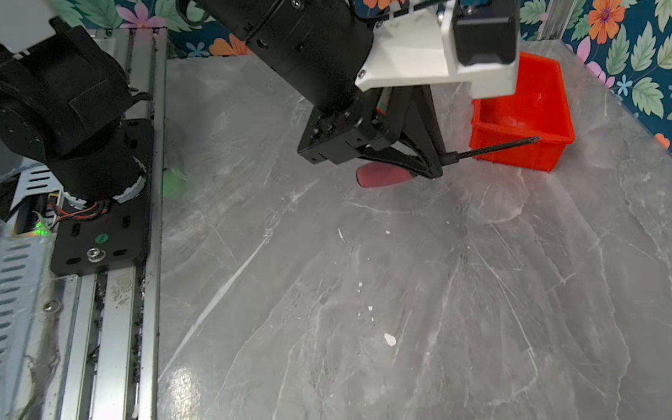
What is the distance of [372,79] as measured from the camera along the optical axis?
220mm

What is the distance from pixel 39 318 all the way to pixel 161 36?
450 mm

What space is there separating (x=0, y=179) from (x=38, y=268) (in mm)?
120

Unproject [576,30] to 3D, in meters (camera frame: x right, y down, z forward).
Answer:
(0.491, -0.345, 0.702)

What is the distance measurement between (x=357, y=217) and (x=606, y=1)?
24.57 inches

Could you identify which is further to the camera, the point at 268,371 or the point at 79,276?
the point at 79,276

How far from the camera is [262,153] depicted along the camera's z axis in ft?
1.655

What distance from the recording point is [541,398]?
0.298m

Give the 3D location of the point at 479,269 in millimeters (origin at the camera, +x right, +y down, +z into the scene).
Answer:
(162, 62, 389)

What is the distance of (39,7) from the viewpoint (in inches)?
13.55

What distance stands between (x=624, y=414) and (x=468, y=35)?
13.49 inches

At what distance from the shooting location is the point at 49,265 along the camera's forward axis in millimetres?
399

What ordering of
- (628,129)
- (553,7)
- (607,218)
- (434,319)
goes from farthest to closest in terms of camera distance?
(553,7), (628,129), (607,218), (434,319)

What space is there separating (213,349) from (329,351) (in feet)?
0.327

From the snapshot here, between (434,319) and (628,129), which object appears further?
(628,129)

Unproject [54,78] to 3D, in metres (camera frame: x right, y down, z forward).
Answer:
(-0.207, -0.090, 0.344)

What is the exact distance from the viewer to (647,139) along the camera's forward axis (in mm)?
547

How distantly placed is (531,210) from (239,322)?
1.194 ft

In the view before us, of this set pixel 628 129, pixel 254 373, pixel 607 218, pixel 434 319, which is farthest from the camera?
pixel 628 129

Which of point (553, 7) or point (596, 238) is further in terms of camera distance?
point (553, 7)

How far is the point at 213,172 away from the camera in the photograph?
483mm

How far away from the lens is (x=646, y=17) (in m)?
0.553

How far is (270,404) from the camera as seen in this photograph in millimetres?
311
